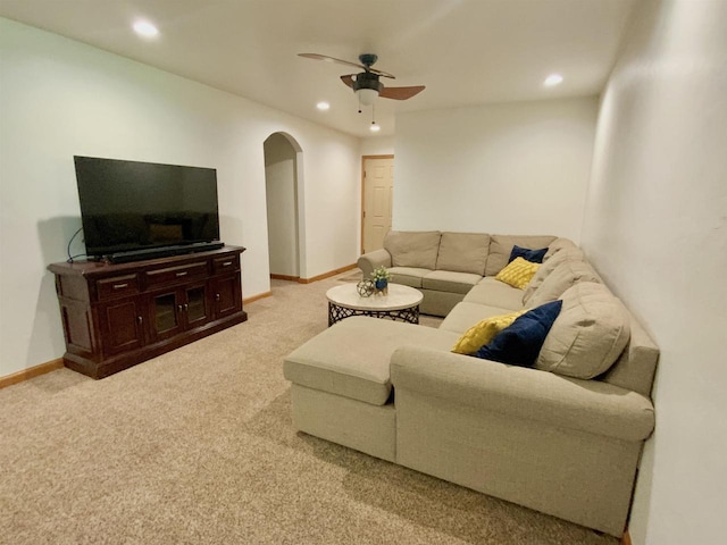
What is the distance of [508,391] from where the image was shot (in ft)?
4.45

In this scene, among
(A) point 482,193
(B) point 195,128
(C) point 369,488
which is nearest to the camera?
(C) point 369,488

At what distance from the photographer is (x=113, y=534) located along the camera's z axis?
4.59 ft

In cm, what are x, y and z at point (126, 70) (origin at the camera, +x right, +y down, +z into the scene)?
(-205, -174, 301)

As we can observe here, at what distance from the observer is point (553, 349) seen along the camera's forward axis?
57.0 inches

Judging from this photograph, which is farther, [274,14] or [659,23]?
[274,14]

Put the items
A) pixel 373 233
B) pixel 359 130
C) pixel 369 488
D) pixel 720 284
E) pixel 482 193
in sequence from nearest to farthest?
1. pixel 720 284
2. pixel 369 488
3. pixel 482 193
4. pixel 359 130
5. pixel 373 233

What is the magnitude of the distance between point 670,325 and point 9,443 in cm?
317

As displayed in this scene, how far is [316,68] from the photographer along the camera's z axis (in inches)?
122

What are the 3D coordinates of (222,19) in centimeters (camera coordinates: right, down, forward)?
(-94, -168, 231)

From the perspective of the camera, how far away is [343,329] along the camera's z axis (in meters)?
2.18

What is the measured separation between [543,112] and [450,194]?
1415 mm

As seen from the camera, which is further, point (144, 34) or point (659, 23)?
point (144, 34)

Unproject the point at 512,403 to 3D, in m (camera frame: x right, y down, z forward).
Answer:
(0.58, 0.51, 1.35)

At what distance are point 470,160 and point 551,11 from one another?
2.42 m

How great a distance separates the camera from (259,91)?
152 inches

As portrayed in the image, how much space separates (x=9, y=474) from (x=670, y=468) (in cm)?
276

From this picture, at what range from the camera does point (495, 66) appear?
10.2 feet

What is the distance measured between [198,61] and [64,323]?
2.45 metres

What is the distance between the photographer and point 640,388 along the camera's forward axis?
130 cm

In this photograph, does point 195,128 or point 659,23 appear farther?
point 195,128

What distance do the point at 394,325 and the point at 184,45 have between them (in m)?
2.70

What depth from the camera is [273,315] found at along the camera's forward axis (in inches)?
160
